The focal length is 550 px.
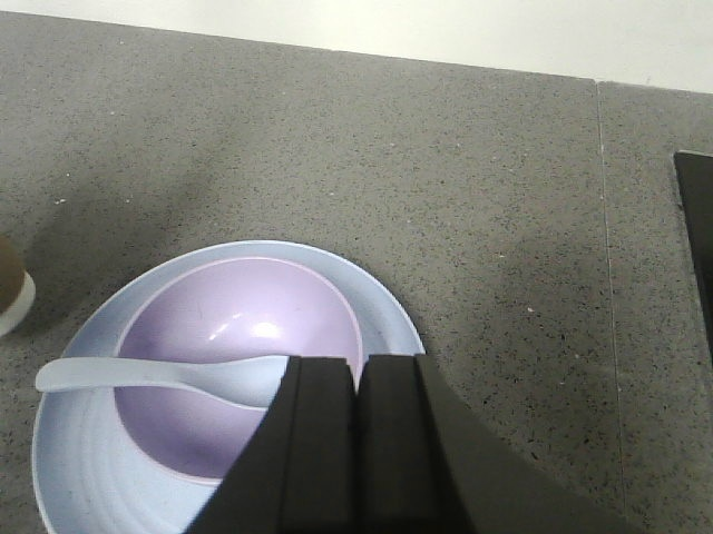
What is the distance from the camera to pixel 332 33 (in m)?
0.592

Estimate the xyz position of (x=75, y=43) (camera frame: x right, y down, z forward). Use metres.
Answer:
(-0.310, -0.228, 0.619)

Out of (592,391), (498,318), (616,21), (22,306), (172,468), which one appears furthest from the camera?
(616,21)

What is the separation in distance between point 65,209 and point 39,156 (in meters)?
0.081

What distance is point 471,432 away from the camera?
82 mm

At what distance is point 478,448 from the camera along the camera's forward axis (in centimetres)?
7.7

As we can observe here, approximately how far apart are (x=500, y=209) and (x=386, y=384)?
0.367 metres

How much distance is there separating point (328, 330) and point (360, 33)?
1.226 ft

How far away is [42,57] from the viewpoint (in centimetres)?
60.2

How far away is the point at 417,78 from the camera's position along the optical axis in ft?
1.864

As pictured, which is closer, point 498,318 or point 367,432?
point 367,432

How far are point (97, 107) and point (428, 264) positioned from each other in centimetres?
36.4

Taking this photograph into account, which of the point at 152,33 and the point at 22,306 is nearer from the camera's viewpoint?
the point at 22,306

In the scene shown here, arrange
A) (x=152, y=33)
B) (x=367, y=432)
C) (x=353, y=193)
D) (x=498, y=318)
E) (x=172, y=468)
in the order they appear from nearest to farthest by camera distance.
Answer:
(x=367, y=432) → (x=172, y=468) → (x=498, y=318) → (x=353, y=193) → (x=152, y=33)

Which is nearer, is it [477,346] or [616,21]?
[477,346]

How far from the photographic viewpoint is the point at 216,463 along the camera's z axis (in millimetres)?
283

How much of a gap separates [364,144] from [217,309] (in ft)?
0.742

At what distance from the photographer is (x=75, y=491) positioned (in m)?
0.298

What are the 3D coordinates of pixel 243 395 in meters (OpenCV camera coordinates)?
(-0.065, 0.086, 0.326)

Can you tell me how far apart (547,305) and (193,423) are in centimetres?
24.4

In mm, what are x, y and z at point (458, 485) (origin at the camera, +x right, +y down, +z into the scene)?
(13, 29, 69)

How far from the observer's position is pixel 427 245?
0.423 m

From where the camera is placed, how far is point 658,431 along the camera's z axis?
331 mm
